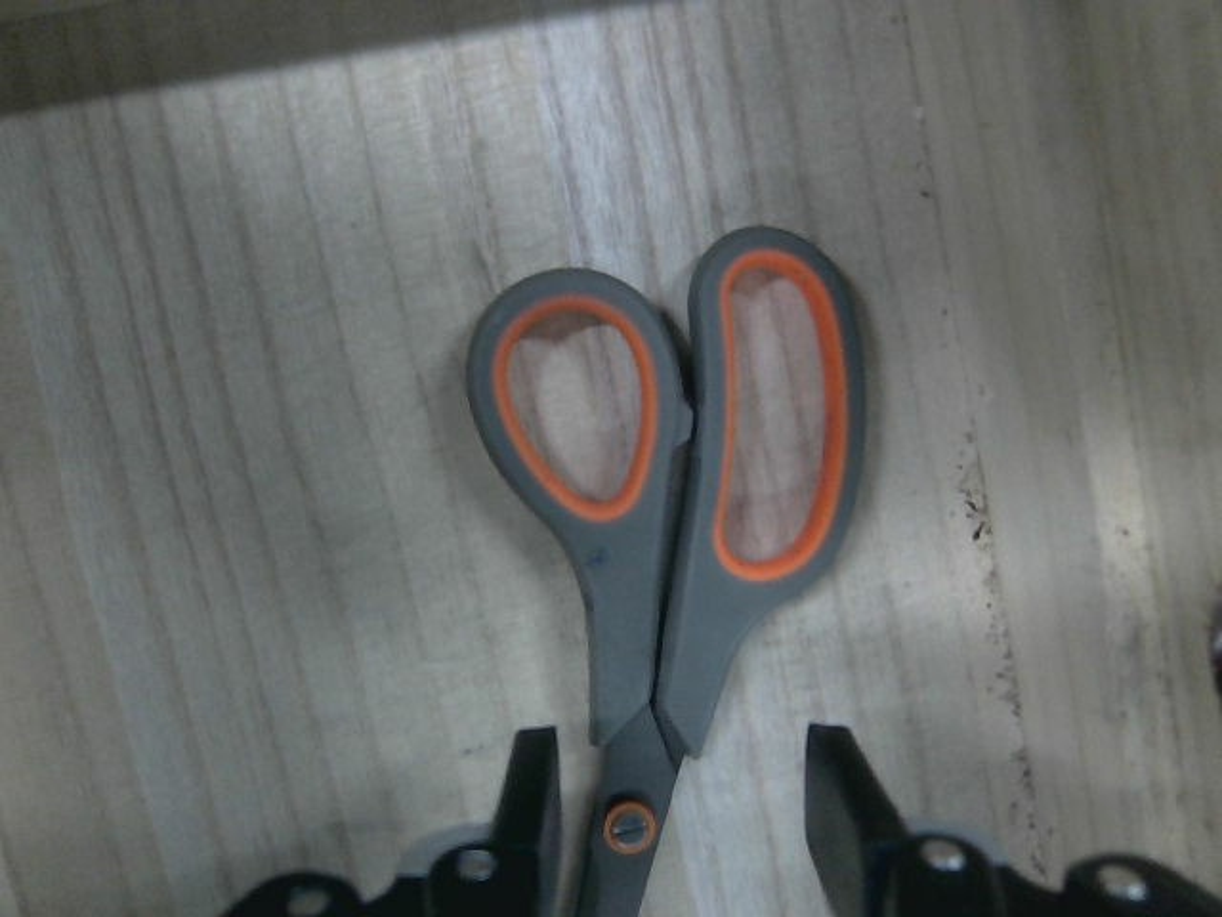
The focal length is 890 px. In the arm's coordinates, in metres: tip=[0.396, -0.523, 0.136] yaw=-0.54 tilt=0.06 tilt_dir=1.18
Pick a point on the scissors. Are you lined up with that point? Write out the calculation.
Scissors: at (673, 597)
Spot straight below the gripper: (674, 741)
Gap right in the picture ≈ 0.000 m
Gap up in the picture ≈ 0.029 m
Picture right, in the arm's axes = (cos(yaw), sin(yaw)) = (cos(-0.54), sin(-0.54)) = (0.858, -0.514)
Picture up, in the arm's axes = (-sin(yaw), cos(yaw)) = (0.514, 0.858)
Move = gap right * picture right + gap up * picture up = 0.000 * (0.858, -0.514) + 0.029 * (0.514, 0.858) = (0.015, 0.025) m
Target = tip + move = (0.396, -0.523) + (0.015, 0.025) = (0.411, -0.498) m
Length of the move = sqrt(0.015^2 + 0.025^2) = 0.029 m
Lined up (within 0.02 m)? 0.029 >= 0.02, so no
